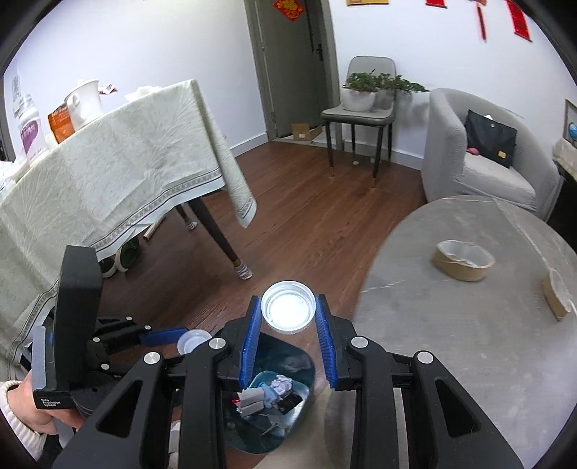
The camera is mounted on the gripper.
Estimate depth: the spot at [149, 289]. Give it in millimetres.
877 millimetres
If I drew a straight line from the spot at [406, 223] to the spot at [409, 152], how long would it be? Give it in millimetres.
1510 millimetres
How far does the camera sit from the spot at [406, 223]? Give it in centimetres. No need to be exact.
22 centimetres
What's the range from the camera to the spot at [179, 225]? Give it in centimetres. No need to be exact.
122 centimetres
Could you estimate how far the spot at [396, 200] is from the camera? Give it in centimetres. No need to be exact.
112 centimetres
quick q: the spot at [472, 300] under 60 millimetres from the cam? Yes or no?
no
